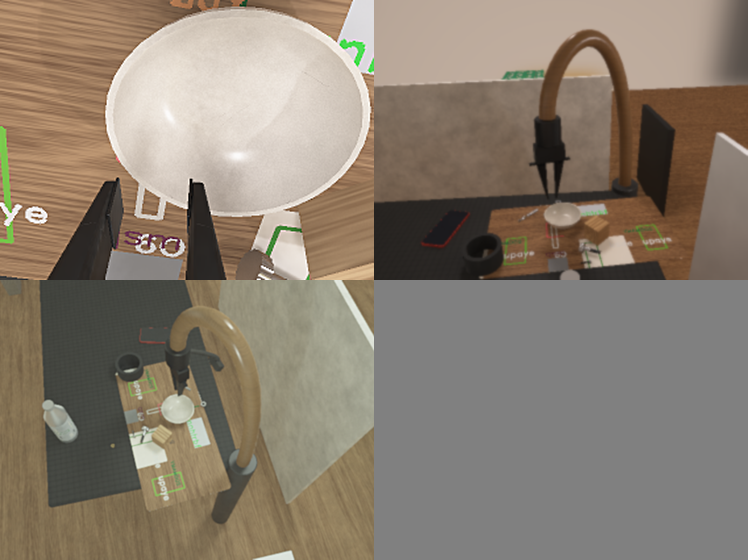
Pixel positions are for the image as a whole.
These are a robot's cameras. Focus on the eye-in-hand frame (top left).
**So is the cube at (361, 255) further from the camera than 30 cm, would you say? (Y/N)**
N.

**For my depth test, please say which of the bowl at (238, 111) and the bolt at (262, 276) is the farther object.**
The bolt.

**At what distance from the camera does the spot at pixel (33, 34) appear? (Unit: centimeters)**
20.8 cm.

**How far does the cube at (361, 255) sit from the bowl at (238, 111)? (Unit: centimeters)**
8.9 cm.

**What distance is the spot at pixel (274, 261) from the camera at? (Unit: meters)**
0.303 m.

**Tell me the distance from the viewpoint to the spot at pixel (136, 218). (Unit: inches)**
11.2 in.

